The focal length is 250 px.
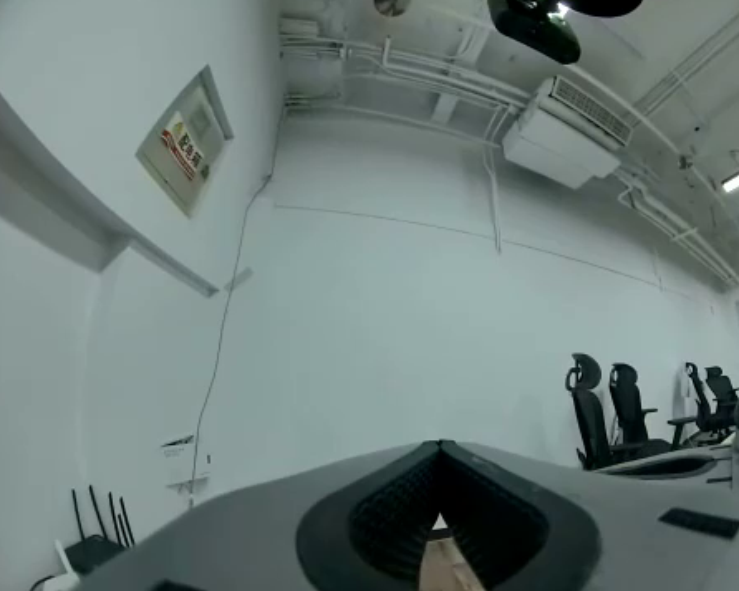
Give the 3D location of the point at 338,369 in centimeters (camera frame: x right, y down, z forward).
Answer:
(-17.1, 39.0, 131.1)

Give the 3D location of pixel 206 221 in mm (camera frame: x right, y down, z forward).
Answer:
(-755, -346, 1103)

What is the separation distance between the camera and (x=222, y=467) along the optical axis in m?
1.119

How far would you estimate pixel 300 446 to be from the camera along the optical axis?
1.187 m

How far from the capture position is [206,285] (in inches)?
47.65

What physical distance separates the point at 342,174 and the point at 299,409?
1.454m

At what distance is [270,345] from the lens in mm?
1328

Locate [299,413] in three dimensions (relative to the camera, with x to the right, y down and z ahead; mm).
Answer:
(-385, 596, 1235)

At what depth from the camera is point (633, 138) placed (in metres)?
1.365

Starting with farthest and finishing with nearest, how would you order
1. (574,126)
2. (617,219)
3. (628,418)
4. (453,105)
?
1. (617,219)
2. (453,105)
3. (574,126)
4. (628,418)

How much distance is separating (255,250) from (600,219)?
9.693 ft

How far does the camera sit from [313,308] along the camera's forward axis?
1.396 meters

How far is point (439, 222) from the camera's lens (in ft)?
5.259

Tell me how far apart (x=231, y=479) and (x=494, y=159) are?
283.3 centimetres

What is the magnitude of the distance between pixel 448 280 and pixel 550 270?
88.5cm

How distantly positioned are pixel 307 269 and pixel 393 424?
98.7 cm

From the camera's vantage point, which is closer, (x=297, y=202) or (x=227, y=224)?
(x=227, y=224)

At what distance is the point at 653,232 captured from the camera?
74.47 inches

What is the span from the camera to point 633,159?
143.7 cm

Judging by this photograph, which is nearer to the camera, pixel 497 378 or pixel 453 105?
pixel 497 378

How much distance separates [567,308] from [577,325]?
0.525ft

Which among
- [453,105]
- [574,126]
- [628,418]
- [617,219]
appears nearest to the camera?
[628,418]

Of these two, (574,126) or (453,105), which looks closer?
(574,126)
